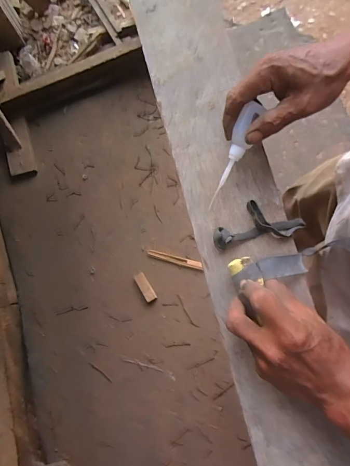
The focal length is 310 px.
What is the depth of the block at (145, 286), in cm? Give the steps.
Edges: (137, 273), (153, 301)
Physical size ≈ 12.4 cm
Size in the image = √((153 − 137)² + (301 − 273)²) = 32 px
Depth = focal length × physical size ÷ size in the image = 310 × 12.4 ÷ 32 = 120.1 cm
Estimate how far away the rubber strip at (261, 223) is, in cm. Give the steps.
Edges: (213, 242), (305, 223)
Physical size ≈ 11.4 cm
Size in the image = √((305 − 213)² + (242 − 223)²) = 94 px
Depth = focal length × physical size ÷ size in the image = 310 × 11.4 ÷ 94 = 37.6 cm
